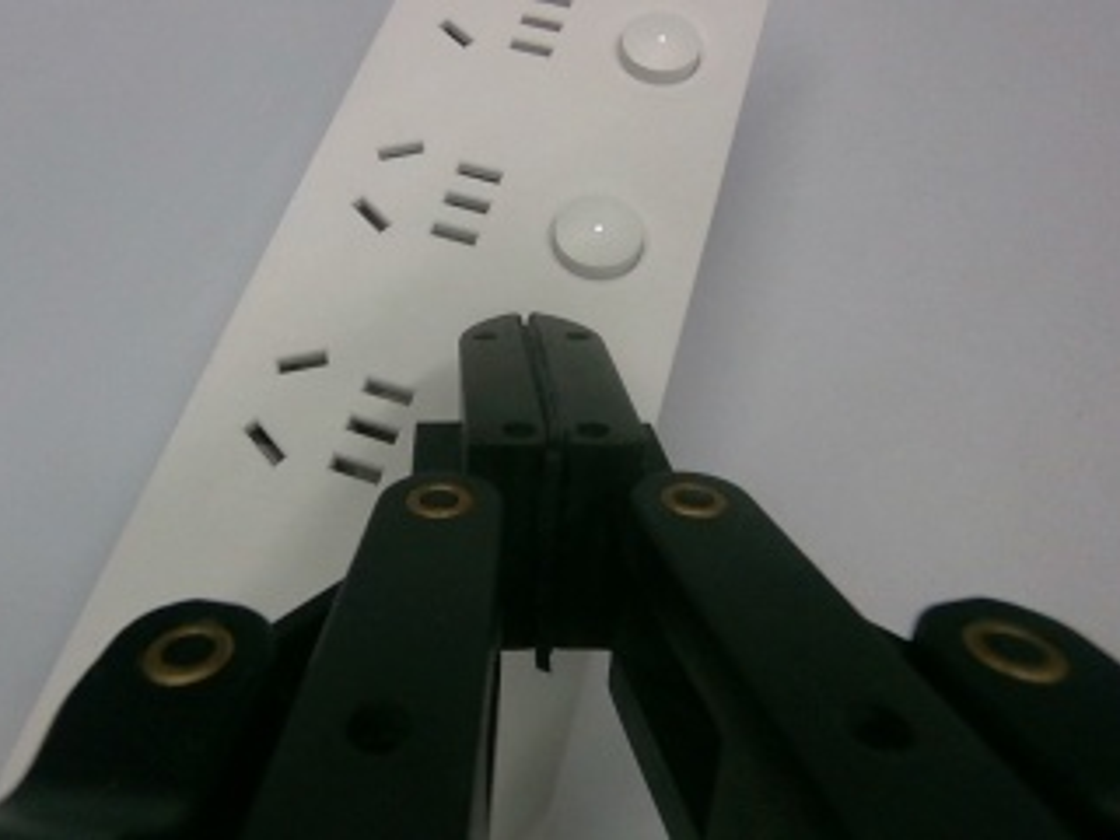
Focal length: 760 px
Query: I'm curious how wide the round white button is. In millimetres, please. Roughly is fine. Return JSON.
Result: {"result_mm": 15}
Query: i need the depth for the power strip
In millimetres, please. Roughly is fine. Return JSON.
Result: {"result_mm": 116}
